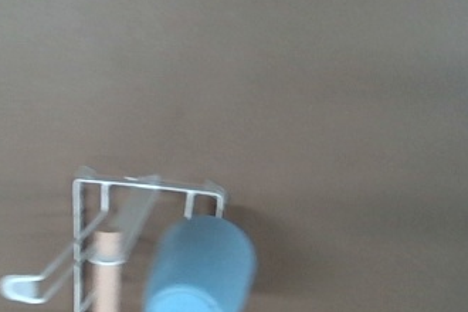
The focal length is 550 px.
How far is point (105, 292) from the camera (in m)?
0.338
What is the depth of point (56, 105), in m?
0.483
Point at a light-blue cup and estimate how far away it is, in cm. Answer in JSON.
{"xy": [204, 264], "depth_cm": 36.9}
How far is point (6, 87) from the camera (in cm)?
48.4
